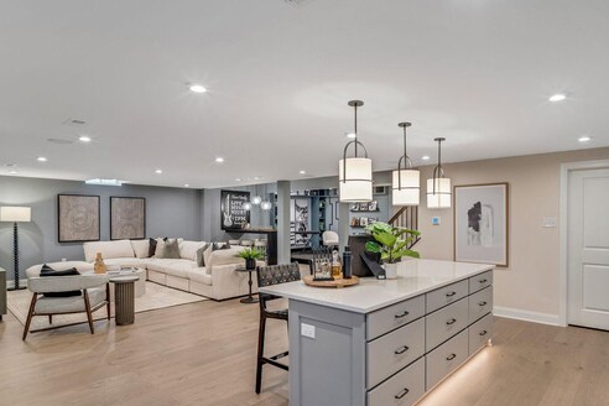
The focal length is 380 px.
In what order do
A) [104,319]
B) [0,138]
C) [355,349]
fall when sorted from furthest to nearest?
[104,319] → [0,138] → [355,349]

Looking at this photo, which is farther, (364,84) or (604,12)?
(364,84)

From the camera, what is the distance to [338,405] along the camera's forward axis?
2217mm

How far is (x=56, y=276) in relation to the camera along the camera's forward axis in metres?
4.65

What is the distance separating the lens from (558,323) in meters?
4.48

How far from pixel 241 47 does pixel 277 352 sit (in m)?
2.99

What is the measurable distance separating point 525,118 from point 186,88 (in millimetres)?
2726

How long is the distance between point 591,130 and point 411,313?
2708 mm

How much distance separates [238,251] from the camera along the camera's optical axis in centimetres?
679

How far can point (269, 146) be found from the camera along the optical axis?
4638mm

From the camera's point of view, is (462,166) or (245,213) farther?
(245,213)

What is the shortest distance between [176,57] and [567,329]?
5.11m

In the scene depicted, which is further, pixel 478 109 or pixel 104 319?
pixel 104 319

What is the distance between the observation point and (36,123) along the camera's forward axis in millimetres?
3643

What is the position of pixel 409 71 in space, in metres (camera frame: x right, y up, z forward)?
(0.62, 0.78, 2.21)

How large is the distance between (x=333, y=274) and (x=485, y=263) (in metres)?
3.25

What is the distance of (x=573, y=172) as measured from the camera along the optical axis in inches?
177

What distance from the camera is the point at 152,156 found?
214 inches

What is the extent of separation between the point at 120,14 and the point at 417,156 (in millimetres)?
4224

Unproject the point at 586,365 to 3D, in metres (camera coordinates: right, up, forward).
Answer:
(2.68, -1.55, 3.27)

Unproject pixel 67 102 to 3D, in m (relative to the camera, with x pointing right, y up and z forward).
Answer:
(-1.74, 0.74, 2.99)

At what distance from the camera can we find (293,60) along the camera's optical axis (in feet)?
6.94

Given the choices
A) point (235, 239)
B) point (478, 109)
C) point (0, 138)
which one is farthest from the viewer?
point (235, 239)
